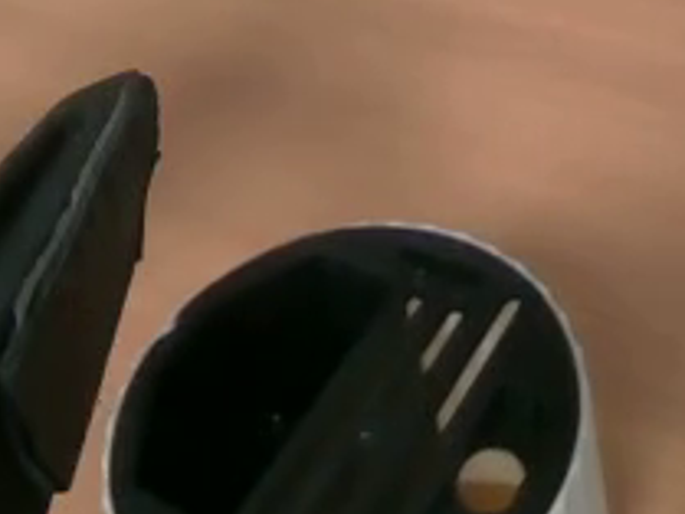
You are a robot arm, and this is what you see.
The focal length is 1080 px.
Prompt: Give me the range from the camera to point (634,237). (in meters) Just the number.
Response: 0.629

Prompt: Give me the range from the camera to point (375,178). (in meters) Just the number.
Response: 0.717

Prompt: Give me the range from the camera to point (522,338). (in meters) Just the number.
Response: 0.326

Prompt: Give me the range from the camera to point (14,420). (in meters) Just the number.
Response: 0.089

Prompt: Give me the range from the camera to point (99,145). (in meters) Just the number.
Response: 0.108

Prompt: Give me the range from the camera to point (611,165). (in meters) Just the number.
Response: 0.673

